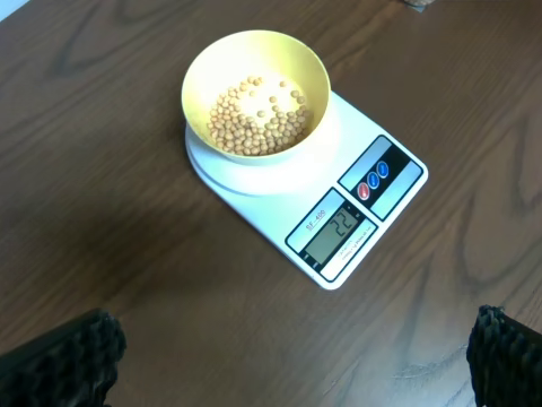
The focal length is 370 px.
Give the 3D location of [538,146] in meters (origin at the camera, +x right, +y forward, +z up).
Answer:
(0.276, 0.356, 0.059)

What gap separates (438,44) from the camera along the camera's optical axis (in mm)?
403

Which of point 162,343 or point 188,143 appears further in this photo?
point 188,143

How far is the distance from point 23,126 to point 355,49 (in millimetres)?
362

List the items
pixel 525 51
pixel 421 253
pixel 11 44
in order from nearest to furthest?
pixel 421 253
pixel 525 51
pixel 11 44

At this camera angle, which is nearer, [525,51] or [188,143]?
[188,143]

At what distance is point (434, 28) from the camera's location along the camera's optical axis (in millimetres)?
410

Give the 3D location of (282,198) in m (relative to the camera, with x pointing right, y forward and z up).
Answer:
(0.011, 0.328, 0.005)

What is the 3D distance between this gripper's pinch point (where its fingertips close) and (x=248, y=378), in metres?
0.237

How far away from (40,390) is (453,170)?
1.204 feet

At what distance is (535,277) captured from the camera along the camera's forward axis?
1.032 ft

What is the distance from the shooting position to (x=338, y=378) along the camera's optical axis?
29.9 centimetres

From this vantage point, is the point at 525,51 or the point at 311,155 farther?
the point at 525,51

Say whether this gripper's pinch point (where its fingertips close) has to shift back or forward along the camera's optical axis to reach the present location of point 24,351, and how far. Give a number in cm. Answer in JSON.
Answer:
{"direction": "back", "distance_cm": 2.5}

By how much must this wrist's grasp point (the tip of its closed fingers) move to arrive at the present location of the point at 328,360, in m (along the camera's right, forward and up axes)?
(0.042, 0.209, -0.097)

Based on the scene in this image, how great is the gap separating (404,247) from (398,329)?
0.073 metres

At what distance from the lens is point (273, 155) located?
27.7 cm

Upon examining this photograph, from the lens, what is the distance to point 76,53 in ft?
1.385

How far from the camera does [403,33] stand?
0.410m

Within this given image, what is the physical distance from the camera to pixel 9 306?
0.335 metres

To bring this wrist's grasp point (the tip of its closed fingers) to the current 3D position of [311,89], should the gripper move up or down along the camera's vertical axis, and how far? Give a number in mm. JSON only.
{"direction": "up", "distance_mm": 134}

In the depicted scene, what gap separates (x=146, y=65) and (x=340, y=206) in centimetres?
26.6

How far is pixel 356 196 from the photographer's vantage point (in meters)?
0.329

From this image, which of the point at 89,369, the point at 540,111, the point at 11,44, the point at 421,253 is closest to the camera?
the point at 89,369

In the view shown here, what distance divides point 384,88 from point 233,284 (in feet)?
0.840

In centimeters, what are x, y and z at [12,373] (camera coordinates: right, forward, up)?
(-4.2, 6.3, -2.8)

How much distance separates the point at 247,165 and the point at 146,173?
0.409 ft
